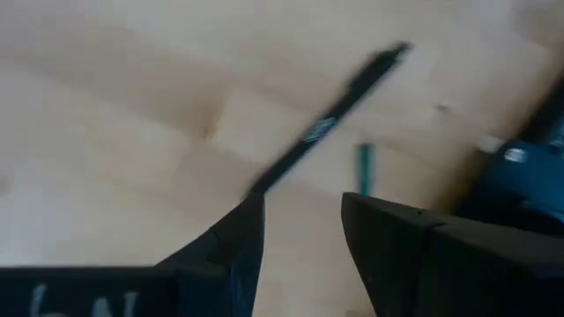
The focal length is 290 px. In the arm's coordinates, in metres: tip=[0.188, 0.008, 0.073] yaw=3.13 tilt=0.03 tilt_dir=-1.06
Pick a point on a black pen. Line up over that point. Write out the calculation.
Black pen: pixel (326, 122)
Going straight down, the gripper lands at: (301, 142)
Offset right in the image ≈ 0.016 m
Offset up in the image ≈ 0.013 m
Image right, in the arm's axes = (cos(yaw), sin(yaw)) = (cos(3.13), sin(3.13)) = (-1.000, 0.012)
Image up, in the arm's axes = (-sin(yaw), cos(yaw)) = (-0.012, -1.000)
Move = offset right · image right + offset up · image up = 0.016 · (-1.000, 0.012) + 0.013 · (-0.012, -1.000) = (-0.016, -0.013) m
New position = tip + move = (0.188, 0.008) + (-0.016, -0.013) = (0.172, -0.005) m
Distance to move = √((-0.016)² + (-0.013)²) = 0.021 m
Lined up already (within 0.02 m)? 0.021 ≥ 0.02, so no
